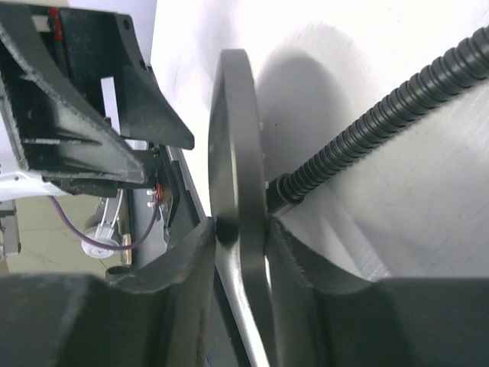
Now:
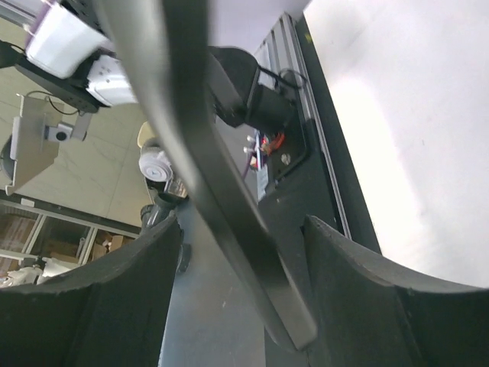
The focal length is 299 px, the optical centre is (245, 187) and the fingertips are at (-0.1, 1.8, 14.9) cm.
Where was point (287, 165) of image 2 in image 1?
[168, 212]
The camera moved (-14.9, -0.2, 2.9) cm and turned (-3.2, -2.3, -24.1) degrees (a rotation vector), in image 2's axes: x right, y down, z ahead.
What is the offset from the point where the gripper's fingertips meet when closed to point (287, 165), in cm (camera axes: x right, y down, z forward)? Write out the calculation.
Same point in image 1: (168, 212)
Lens distortion: small
With the camera's turn undone = (168, 212) rotated by (3.2, 2.3, 24.1) degrees = (180, 165)
Parallax in x = 180 - 287 = -107 px
Pixels from centre = 180 - 245 = -65 px
Depth = (focal length × move right - pixels from centre × move ahead) / parallax = (299 × (-14.9) - (-65) × 2.9) / (-107) = (-4455.1 - (-188.5)) / (-107) = -4266.6 / (-107) = 39.9 cm
Right of the camera = (x - centre x) × depth / focal length = (287 - 245) × 39.9 / 299 = 5.6 cm
Down from the camera = (y - centre y) × depth / focal length = (165 - 187) × 39.9 / 299 = -2.9 cm
Offset = (right, down, depth) - fingertips = (5.6, -2.9, 39.9) - (-0.1, 1.8, 14.9) = (5.7, -4.7, 25.0) cm
Would closing now pinch that exact spot? no
